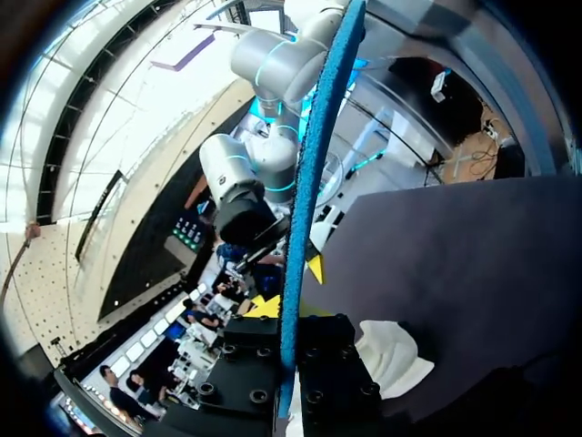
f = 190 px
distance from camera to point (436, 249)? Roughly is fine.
28 cm
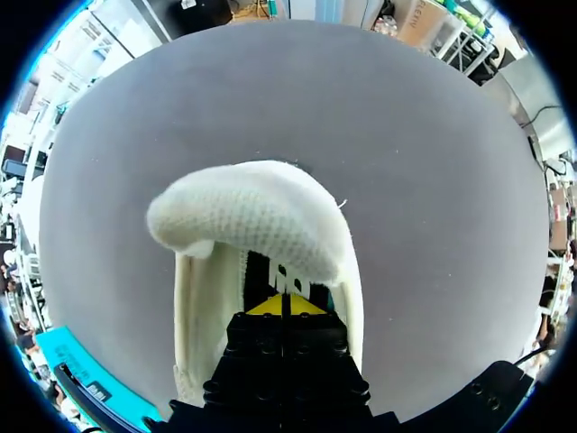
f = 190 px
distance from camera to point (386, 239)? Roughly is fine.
14 cm
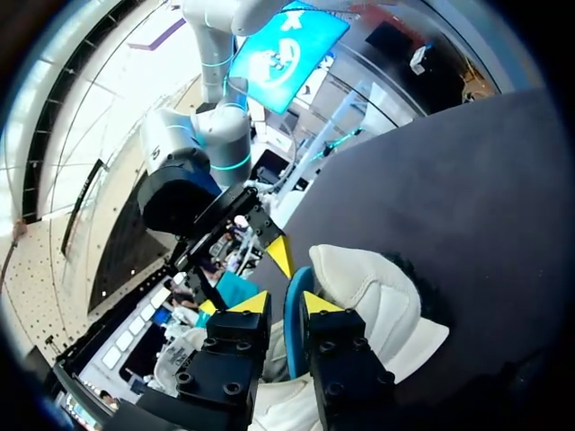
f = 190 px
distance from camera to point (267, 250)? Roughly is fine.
18 cm
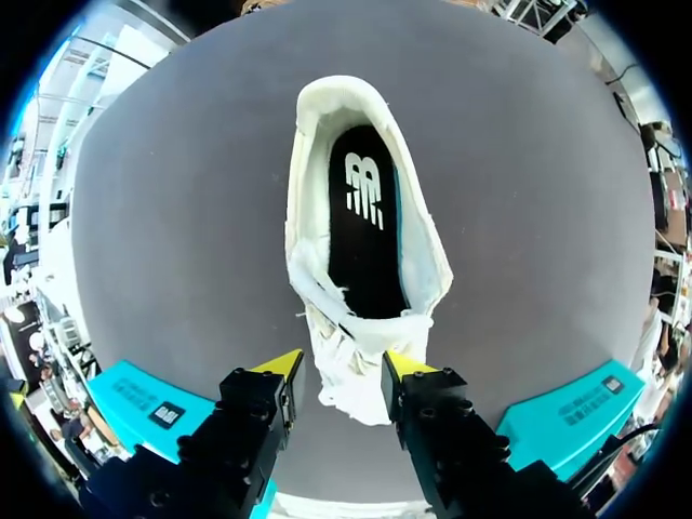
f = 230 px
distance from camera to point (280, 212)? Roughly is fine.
22 cm
